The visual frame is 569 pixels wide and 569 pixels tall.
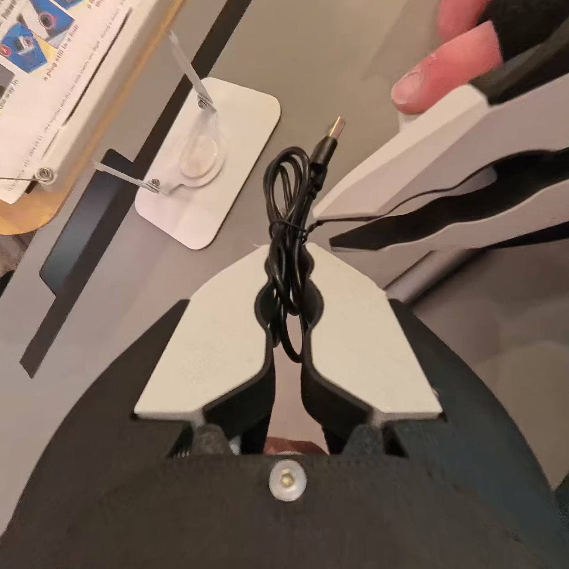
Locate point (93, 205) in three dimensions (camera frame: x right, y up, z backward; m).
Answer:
(-0.315, 0.132, -0.499)

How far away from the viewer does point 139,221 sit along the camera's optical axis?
45.2 centimetres

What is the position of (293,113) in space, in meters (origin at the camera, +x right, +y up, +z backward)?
(0.012, 0.216, -0.370)

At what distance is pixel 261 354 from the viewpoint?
3.02 inches

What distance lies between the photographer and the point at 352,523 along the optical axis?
1.80 inches

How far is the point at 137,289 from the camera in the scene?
1.434 feet

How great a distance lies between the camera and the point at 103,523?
47 mm

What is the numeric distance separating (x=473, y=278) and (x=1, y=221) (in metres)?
0.43

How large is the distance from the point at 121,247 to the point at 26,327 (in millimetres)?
244

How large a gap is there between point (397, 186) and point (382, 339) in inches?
2.10

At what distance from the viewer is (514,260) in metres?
0.26

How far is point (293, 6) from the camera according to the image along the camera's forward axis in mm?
390

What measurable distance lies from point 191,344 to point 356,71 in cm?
39.0

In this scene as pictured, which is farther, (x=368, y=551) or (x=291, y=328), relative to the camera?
(x=291, y=328)

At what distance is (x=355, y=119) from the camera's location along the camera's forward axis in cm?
33.6

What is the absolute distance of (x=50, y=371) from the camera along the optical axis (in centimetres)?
48.8

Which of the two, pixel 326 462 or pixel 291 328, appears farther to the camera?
pixel 291 328

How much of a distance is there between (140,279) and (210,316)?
396mm

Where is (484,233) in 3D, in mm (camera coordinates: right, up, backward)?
(81, 21, -119)

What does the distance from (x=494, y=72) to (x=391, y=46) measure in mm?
331
